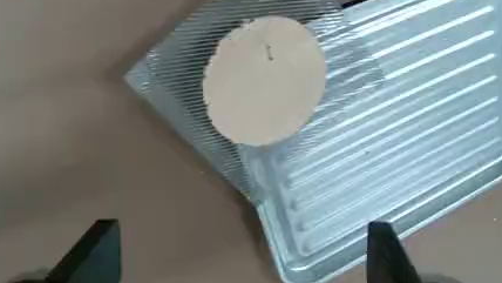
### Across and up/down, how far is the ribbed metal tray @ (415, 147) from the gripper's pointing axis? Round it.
12 cm to the right and 3 cm down

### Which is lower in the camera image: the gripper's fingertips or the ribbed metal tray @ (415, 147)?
the gripper's fingertips

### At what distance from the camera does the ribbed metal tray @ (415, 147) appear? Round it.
37 cm

